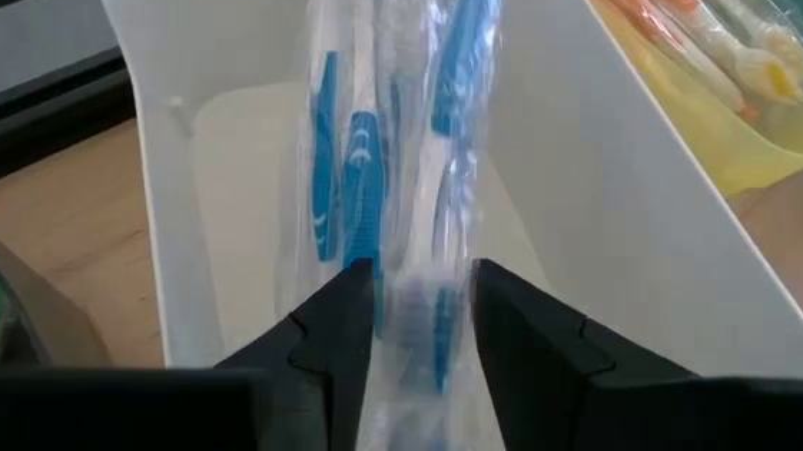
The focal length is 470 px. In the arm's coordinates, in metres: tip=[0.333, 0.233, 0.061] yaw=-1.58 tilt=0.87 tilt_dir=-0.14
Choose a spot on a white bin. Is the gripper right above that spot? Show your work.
White bin: pixel (597, 186)
Spot straight below the gripper: (420, 278)
Gap right in the picture: about 0.061 m
Gap up in the picture: about 0.036 m
Picture right, in the arm's axes = (cos(yaw), sin(yaw)) = (cos(-1.58), sin(-1.58)) = (-0.009, -1.000)
Picture up, in the arm's axes = (-sin(yaw), cos(yaw)) = (1.000, -0.009)
Move = gap right * picture right + gap up * picture up = 0.061 * (-0.009, -1.000) + 0.036 * (1.000, -0.009) = (0.035, -0.061) m
Target = tip + move = (0.333, 0.233) + (0.035, -0.061) = (0.368, 0.172) m
Distance to move = sqrt(0.035^2 + (-0.061)^2) = 0.070 m
Lined up (within 0.02 m)? 0.070 >= 0.02, so no
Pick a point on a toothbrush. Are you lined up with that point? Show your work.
Toothbrush: pixel (756, 69)
Spot straight below the gripper: (420, 278)
Gap right in the picture: about 0.163 m
Gap up in the picture: about 0.112 m
Picture right, in the arm's axes = (cos(yaw), sin(yaw)) = (cos(-1.58), sin(-1.58)) = (-0.009, -1.000)
Picture up, in the arm's axes = (-sin(yaw), cos(yaw)) = (1.000, -0.009)
Move = gap right * picture right + gap up * picture up = 0.163 * (-0.009, -1.000) + 0.112 * (1.000, -0.009) = (0.111, -0.164) m
Target = tip + move = (0.333, 0.233) + (0.111, -0.164) = (0.444, 0.069) m
Distance to move = sqrt(0.111^2 + (-0.164)^2) = 0.198 m
Lined up (within 0.02 m)? 0.198 >= 0.02, so no
